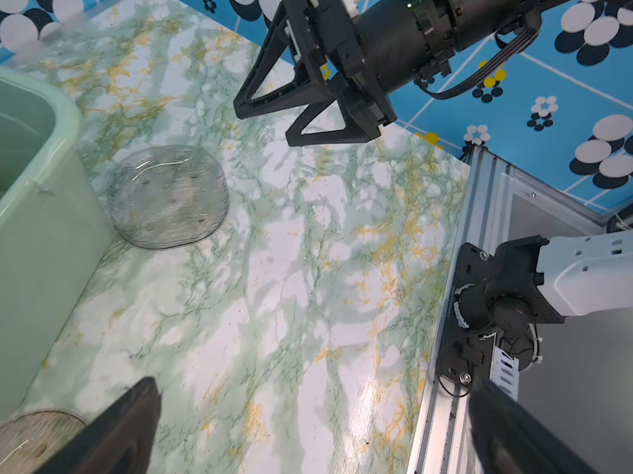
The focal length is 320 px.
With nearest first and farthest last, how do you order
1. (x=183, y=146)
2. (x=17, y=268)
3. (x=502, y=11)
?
(x=502, y=11) → (x=17, y=268) → (x=183, y=146)

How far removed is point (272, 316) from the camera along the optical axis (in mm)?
403

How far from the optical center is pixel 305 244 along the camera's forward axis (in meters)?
0.452

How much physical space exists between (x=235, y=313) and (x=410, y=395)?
23.7 cm

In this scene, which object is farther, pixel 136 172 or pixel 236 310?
pixel 136 172

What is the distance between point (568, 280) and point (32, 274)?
0.474m

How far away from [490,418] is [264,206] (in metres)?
0.399

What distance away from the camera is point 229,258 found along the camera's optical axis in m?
0.417

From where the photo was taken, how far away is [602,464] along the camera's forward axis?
0.436 m

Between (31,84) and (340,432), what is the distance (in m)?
0.424

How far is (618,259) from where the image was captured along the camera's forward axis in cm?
28.8

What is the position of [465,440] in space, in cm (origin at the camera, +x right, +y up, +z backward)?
(18.0, -23.0, -40.7)

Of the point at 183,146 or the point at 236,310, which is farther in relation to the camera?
the point at 183,146

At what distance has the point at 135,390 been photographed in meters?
0.088

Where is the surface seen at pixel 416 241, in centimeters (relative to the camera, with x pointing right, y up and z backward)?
(15.7, -0.4, -50.0)

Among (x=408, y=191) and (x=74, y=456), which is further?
(x=408, y=191)

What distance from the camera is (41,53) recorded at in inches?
18.01

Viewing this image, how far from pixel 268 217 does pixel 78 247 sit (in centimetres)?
22.2

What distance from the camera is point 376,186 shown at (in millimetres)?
521

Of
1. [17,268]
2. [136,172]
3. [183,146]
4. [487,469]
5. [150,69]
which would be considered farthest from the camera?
[150,69]

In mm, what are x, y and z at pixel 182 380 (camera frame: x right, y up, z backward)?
(-146, -144, -355)

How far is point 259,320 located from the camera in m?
0.398

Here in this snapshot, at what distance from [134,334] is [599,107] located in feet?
2.347
